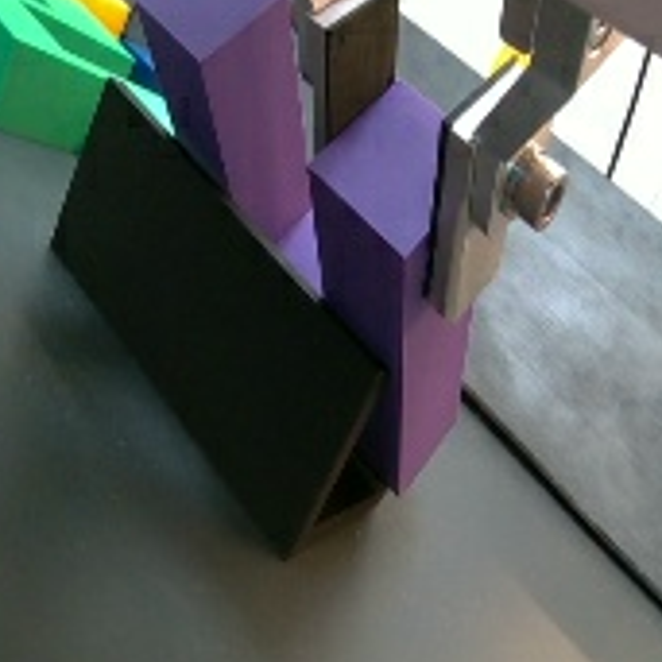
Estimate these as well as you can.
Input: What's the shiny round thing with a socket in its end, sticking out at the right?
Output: It's the head of a socket-head bolt.
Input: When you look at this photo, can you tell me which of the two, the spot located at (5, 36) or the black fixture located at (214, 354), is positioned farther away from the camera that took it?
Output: The spot located at (5, 36)
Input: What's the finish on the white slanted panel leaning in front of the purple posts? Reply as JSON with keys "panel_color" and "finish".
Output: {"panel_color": "black, not white", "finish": "matte"}
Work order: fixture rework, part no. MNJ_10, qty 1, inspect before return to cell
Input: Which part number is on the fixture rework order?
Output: The part number on the order is MNJ_10.
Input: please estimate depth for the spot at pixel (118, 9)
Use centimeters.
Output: Roughly 41.9 cm
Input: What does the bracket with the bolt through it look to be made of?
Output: It looks like bare metal, probably steel or aluminum.
